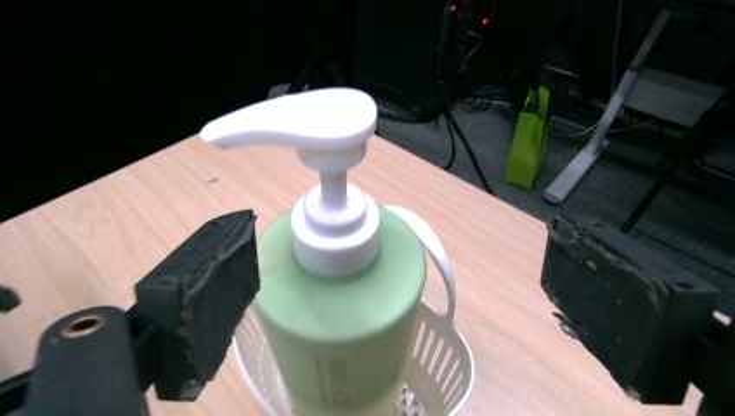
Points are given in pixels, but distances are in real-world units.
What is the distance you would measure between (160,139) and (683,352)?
1490 millimetres

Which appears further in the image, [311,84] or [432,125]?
[432,125]

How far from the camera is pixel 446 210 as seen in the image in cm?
44.9

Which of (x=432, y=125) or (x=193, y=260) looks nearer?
(x=193, y=260)

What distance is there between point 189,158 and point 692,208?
1626mm

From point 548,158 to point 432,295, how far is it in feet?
4.593

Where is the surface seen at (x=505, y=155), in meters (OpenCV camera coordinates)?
(0.575, -0.218, 1.562)

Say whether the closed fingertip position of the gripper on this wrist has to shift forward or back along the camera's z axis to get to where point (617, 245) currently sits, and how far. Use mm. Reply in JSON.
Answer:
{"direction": "back", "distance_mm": 38}

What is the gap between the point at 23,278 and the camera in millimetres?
373

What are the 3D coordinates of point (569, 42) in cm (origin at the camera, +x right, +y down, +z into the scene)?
(95.1, -77.6, 175.6)

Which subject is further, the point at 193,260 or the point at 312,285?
the point at 312,285

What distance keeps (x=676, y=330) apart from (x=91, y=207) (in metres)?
0.540

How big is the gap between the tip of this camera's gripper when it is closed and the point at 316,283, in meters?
0.055

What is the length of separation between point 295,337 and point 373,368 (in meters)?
0.041

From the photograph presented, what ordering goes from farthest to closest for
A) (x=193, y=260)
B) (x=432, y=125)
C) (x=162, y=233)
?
(x=432, y=125), (x=162, y=233), (x=193, y=260)

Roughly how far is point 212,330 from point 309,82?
59.71 inches

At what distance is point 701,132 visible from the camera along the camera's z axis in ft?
2.975

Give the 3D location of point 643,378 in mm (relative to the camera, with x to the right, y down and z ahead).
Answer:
(49, 30, 66)

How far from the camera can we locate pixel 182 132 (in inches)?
53.51

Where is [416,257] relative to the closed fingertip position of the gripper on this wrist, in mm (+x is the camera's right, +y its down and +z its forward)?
(13, 15, 53)

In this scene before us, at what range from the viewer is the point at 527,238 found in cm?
42.0

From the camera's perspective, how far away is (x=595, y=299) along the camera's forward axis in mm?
77

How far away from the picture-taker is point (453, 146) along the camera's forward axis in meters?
1.599

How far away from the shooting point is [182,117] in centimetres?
132.8

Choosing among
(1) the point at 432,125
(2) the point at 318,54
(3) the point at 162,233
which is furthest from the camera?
(1) the point at 432,125

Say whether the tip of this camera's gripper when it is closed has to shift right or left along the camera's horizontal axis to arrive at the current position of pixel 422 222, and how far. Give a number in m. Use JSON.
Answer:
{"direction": "right", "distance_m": 0.024}

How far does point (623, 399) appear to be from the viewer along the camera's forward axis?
11.79 inches
